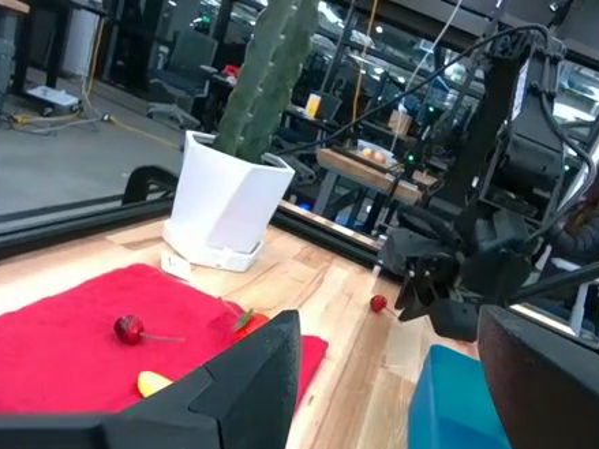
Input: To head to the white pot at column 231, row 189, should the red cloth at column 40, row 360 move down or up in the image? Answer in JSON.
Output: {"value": "up"}
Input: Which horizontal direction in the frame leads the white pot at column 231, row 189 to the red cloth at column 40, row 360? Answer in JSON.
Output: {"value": "left"}
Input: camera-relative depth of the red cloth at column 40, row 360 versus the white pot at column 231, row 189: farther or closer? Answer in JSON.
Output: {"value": "closer"}
